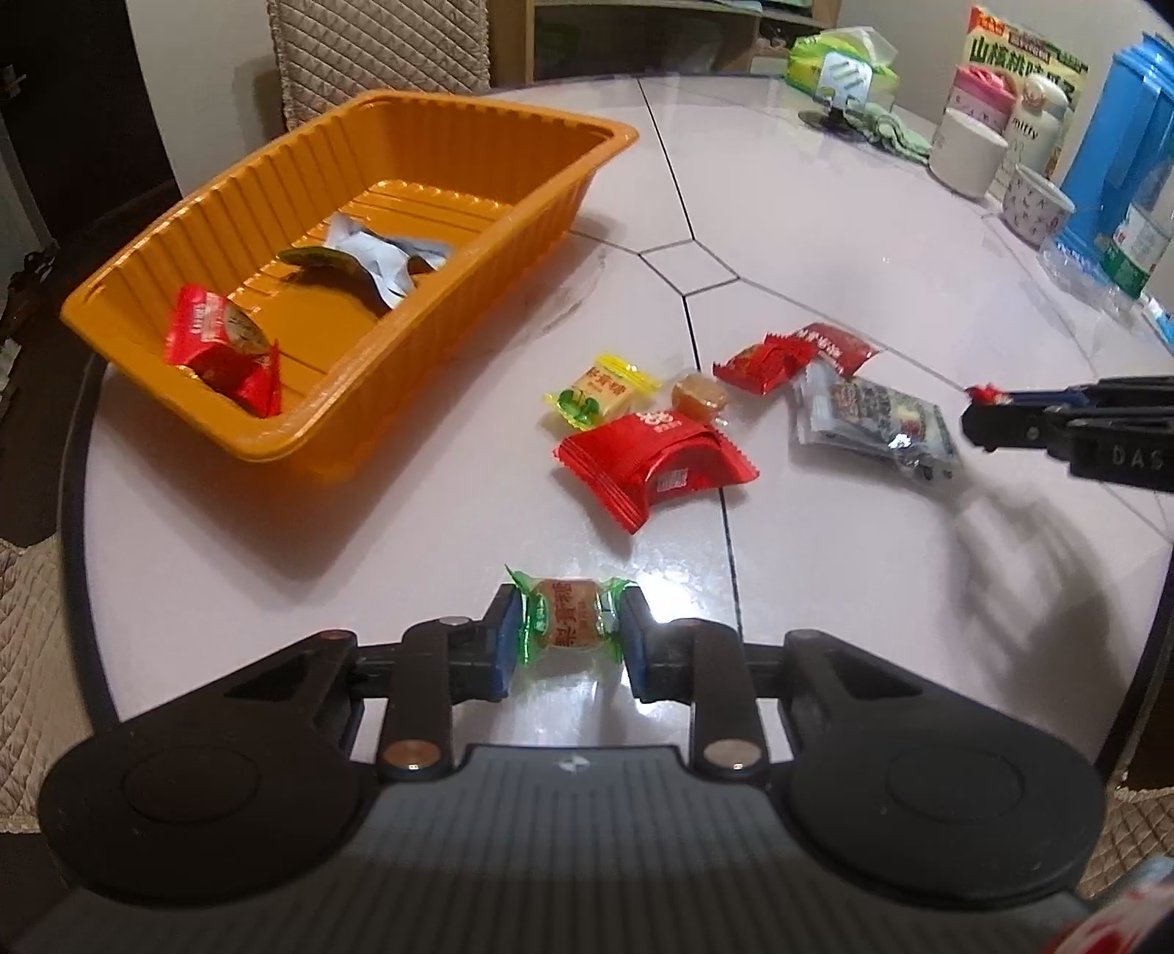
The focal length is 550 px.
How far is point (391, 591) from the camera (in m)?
0.190
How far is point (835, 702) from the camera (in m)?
0.067
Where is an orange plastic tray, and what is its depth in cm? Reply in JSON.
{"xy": [486, 177], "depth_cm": 32.6}
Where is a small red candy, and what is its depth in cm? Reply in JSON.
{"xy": [637, 461], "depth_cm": 19.4}
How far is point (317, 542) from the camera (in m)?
0.199
